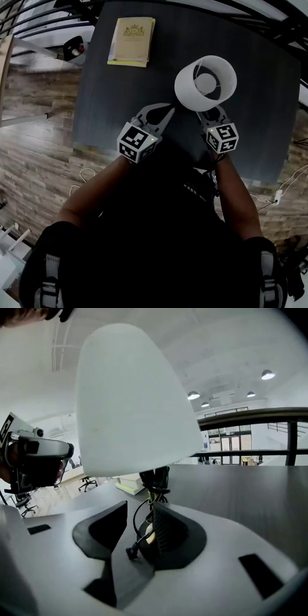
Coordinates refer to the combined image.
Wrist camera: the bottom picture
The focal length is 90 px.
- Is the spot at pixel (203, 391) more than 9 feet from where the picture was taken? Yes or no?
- Yes
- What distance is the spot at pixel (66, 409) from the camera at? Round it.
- 5 feet
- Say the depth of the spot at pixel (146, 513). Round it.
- 1 foot
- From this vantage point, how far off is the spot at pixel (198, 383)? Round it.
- 12 feet
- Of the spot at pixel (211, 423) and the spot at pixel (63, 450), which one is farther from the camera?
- The spot at pixel (211, 423)
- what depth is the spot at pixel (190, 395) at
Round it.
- 10 feet
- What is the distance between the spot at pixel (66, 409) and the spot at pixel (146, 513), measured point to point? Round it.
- 9 feet
